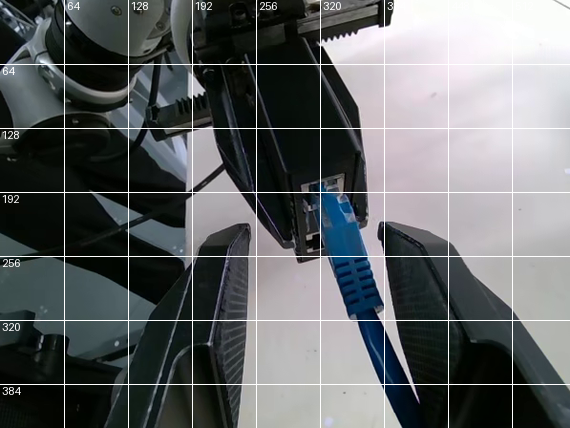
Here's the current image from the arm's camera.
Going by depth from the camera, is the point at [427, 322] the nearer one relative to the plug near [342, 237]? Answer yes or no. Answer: Yes.
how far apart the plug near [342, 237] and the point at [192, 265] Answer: I'd say 39 mm.
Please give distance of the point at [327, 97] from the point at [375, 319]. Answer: I'd say 60 mm.
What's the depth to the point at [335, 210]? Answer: Roughly 97 mm from the viewpoint.
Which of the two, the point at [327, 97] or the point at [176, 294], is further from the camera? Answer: The point at [327, 97], by depth.
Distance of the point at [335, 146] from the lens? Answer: 96 mm, roughly.
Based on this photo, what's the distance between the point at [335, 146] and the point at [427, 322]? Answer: My estimate is 48 mm.
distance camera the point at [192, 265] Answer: About 74 mm from the camera.
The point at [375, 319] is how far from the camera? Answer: Maybe 91 mm.
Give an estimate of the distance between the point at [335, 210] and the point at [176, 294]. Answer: Close to 46 mm.
